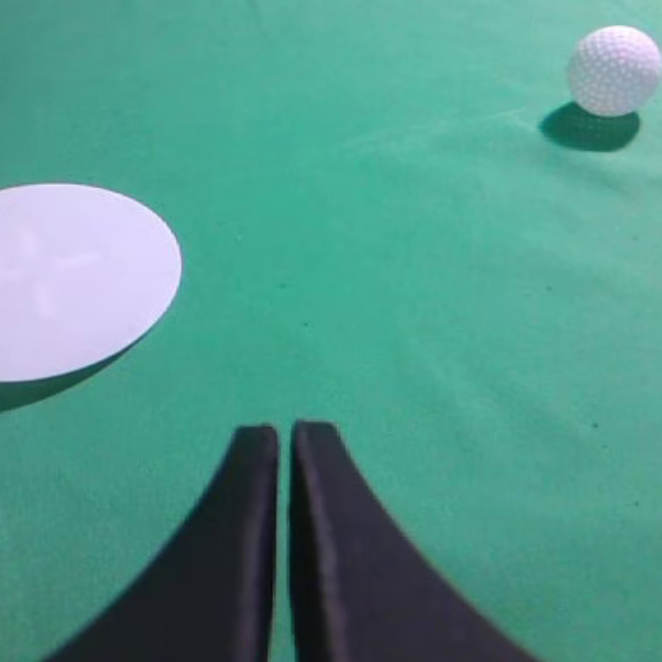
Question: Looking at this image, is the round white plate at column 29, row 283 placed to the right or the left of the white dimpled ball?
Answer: left

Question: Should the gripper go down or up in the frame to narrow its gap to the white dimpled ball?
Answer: up

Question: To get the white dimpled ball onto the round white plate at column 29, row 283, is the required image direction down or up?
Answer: down

